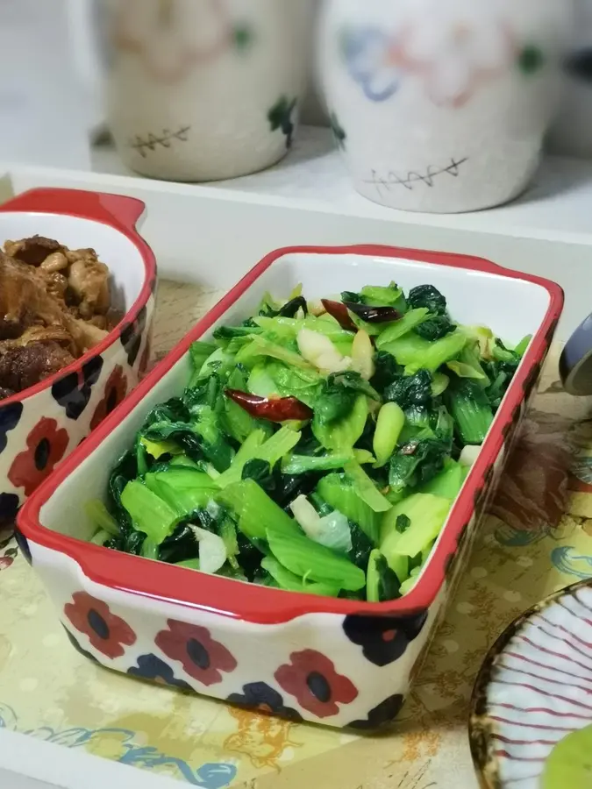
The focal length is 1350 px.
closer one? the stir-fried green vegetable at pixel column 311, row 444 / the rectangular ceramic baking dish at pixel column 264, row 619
rectangular ceramic baking dish
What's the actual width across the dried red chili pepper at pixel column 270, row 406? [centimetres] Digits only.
0.8
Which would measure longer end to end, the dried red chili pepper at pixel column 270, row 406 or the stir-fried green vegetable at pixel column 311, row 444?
stir-fried green vegetable
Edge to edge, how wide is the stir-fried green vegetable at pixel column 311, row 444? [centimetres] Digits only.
10.5
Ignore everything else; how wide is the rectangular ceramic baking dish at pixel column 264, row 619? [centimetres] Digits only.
11.5
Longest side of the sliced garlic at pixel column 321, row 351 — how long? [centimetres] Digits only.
2.2
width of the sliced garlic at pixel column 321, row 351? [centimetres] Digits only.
1.1
